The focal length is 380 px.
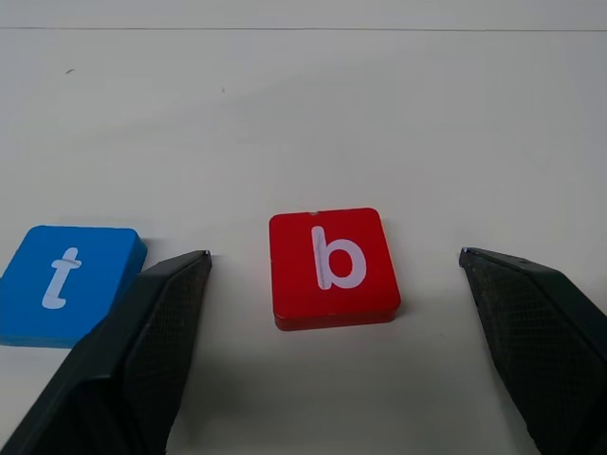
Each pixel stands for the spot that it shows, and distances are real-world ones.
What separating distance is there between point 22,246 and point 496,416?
0.137 meters

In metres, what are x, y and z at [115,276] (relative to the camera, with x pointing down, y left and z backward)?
(0.013, 0.051, -0.104)

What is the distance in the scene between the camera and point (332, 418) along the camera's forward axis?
0.094m

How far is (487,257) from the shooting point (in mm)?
92

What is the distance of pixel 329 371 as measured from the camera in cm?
10.1

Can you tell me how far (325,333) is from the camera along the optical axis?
0.352 ft

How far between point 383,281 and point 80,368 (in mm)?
73

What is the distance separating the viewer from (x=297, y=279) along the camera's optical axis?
10.2cm

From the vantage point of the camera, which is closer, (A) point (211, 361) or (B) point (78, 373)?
(B) point (78, 373)

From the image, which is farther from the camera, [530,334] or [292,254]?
[292,254]

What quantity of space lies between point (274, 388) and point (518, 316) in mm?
61

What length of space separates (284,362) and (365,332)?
0.025 m

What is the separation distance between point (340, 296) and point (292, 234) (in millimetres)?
23

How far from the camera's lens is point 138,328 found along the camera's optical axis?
6.2cm

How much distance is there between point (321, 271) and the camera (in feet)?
0.340

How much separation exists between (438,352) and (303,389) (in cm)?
3.9

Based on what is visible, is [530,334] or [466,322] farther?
[466,322]

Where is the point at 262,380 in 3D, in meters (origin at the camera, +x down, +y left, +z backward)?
(0.040, 0.010, -0.099)

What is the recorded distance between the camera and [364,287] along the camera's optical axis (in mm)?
101

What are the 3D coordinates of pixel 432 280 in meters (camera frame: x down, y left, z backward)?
(0.016, -0.041, -0.116)

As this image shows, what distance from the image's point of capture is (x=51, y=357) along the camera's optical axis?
101mm
